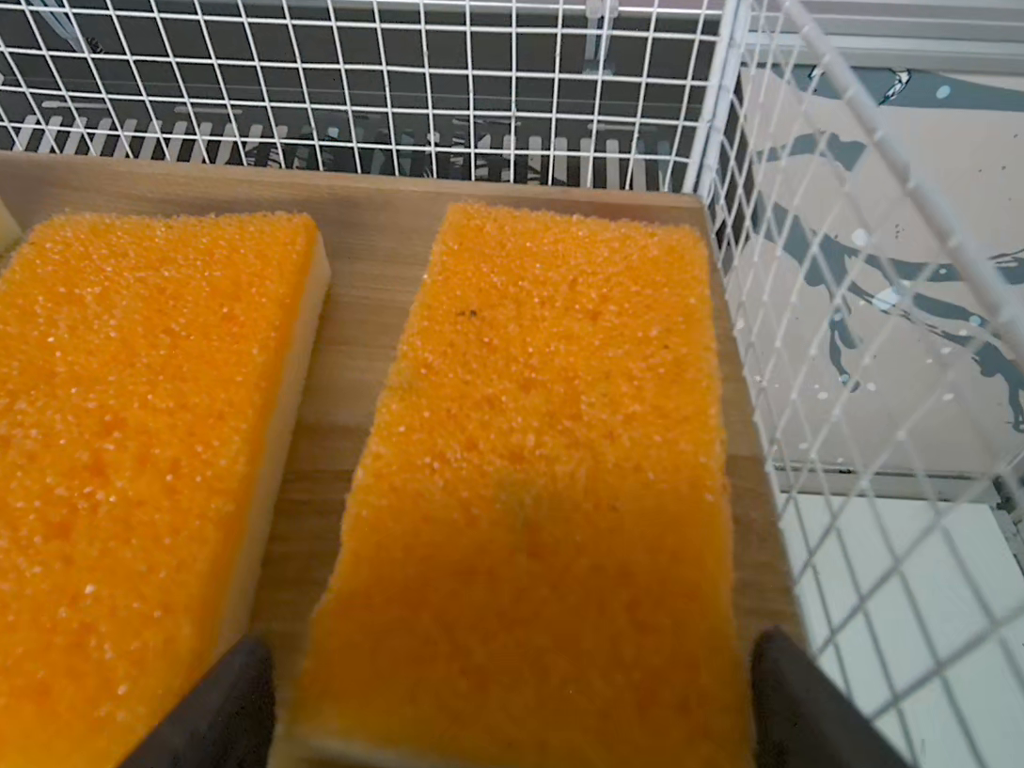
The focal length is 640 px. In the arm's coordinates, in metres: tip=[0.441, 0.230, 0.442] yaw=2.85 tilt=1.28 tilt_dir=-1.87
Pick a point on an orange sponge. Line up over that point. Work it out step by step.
Orange sponge: pixel (522, 652)
Where the gripper would land: (509, 663)
Gap right in the image ≈ 0.002 m
Gap up in the image ≈ 0.001 m
Image right, in the arm's axes = (cos(yaw), sin(yaw)) = (cos(2.85), sin(2.85)) = (-0.958, 0.287)
Image up, in the arm's axes = (-sin(yaw), cos(yaw)) = (-0.287, -0.958)
Move = gap right × image right + gap up × image up = 0.002 × (-0.958, 0.287) + 0.001 × (-0.287, -0.958) = (-0.002, 0.000) m
Target = tip + move = (0.441, 0.230) + (-0.002, 0.000) = (0.439, 0.230) m
Length of the move = √((-0.002)² + 0.000²) = 0.002 m
Lined up already (within 0.02 m)? 0.002 < 0.02, so yes
